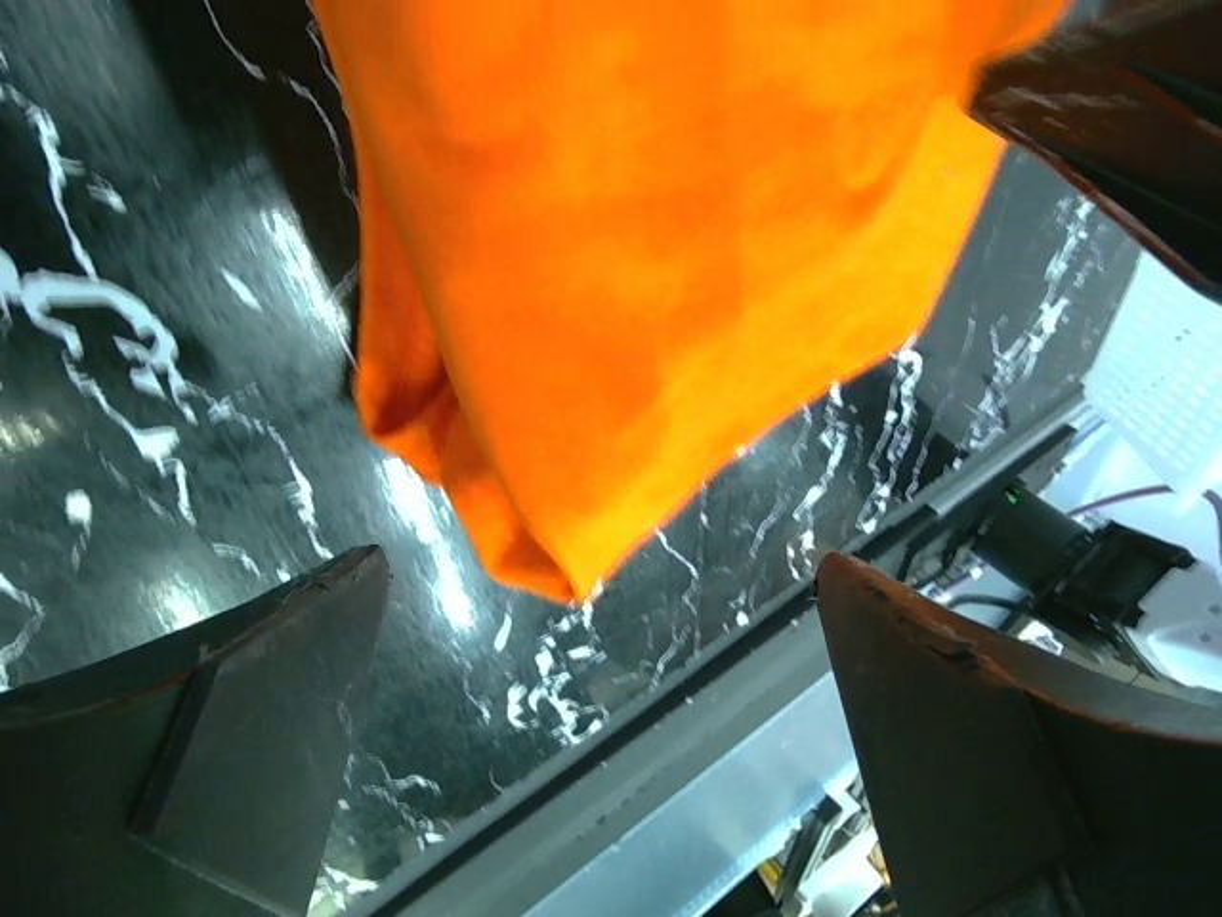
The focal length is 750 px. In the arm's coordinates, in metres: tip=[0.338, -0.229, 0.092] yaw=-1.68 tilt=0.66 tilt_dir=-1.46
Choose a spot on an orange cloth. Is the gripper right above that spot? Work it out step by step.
Orange cloth: pixel (652, 220)
Going straight down, the gripper lands at: (529, 485)
Offset right in the picture: about 0.032 m
Offset up in the picture: about 0.053 m
Picture right, in the arm's axes = (cos(yaw), sin(yaw)) = (cos(-1.68), sin(-1.68)) = (-0.109, -0.994)
Picture up, in the arm's axes = (-sin(yaw), cos(yaw)) = (0.994, -0.109)
Move = offset right * picture right + offset up * picture up = 0.032 * (-0.109, -0.994) + 0.053 * (0.994, -0.109) = (0.049, -0.038) m
Goal = tip + move = (0.338, -0.229) + (0.049, -0.038) = (0.387, -0.267) m
Distance to move = sqrt(0.049^2 + (-0.038)^2) = 0.062 m
Lined up (within 0.02 m)? 0.062 >= 0.02, so no
